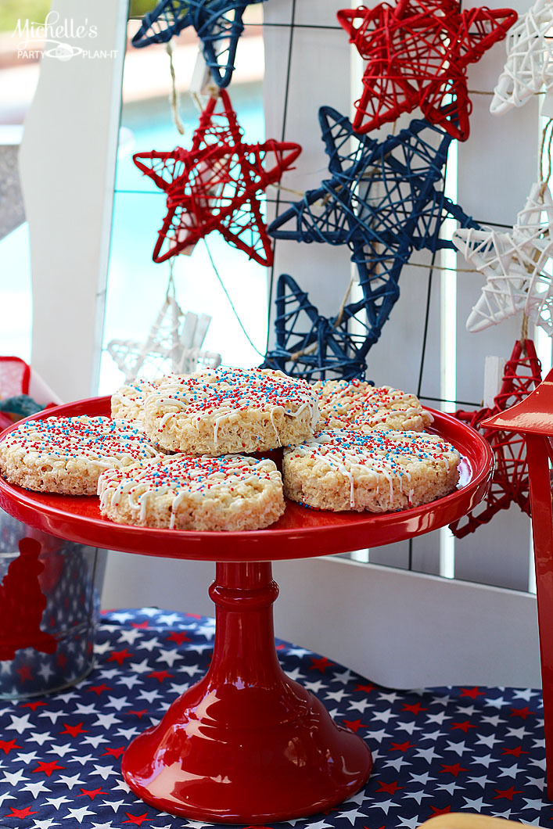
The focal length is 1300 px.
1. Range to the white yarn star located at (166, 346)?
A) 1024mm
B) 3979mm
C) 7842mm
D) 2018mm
A
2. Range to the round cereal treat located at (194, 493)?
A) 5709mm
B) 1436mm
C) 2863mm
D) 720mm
D
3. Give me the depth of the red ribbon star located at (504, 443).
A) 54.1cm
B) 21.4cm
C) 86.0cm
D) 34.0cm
C
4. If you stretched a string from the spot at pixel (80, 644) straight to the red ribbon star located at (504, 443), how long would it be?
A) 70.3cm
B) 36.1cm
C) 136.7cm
B
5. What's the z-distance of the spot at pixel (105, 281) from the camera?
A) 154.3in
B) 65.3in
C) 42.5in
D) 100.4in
C
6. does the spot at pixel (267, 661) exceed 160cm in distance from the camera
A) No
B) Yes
A
